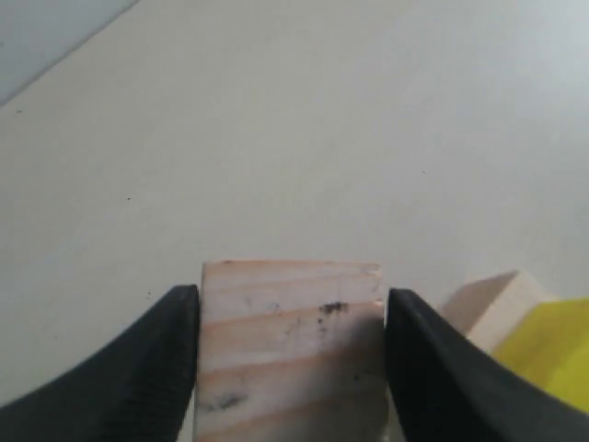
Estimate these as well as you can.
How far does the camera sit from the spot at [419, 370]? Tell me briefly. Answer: Estimated at 9.2 cm.
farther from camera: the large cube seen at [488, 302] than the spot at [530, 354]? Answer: Yep
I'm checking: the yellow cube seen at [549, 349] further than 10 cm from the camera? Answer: Yep
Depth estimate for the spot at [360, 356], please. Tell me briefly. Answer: Looks like 11.2 cm.
